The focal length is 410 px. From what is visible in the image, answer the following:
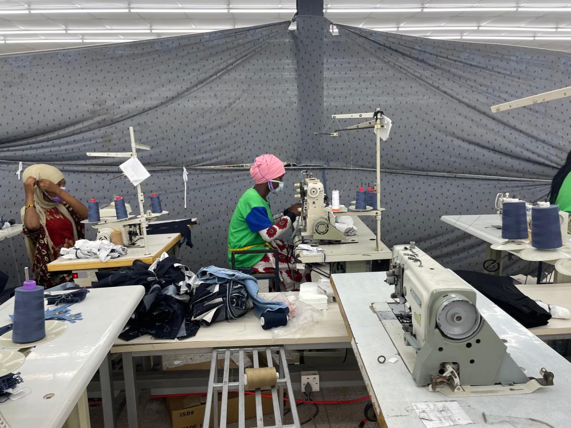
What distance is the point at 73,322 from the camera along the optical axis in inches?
65.4

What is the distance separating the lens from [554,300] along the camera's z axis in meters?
2.09

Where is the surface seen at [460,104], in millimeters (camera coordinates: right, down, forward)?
(1956, -1233, 4621)

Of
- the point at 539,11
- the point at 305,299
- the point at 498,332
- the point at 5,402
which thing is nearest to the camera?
the point at 5,402

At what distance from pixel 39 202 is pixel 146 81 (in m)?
1.72

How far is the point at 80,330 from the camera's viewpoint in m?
1.58

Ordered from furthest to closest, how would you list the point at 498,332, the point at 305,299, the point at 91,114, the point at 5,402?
the point at 91,114 > the point at 305,299 > the point at 498,332 > the point at 5,402

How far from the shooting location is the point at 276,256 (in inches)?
126

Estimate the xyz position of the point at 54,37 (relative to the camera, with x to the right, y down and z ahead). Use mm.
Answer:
(-4745, -3629, 8484)

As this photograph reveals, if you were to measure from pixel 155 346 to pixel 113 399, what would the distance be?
0.46m

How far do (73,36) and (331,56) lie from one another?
6.49 meters

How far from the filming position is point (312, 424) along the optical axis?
2.42m

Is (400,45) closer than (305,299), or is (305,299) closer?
(305,299)

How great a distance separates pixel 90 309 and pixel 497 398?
1596mm

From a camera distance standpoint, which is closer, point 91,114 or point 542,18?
point 91,114

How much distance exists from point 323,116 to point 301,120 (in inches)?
9.6

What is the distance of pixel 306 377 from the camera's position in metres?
2.08

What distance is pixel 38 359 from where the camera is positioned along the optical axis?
1.36m

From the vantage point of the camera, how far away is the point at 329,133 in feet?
14.6

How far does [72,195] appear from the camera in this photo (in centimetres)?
451

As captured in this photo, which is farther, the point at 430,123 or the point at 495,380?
the point at 430,123

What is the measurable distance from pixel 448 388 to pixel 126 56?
444 centimetres

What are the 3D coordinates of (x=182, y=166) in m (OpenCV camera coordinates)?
(-1.14, -0.53, 4.59)
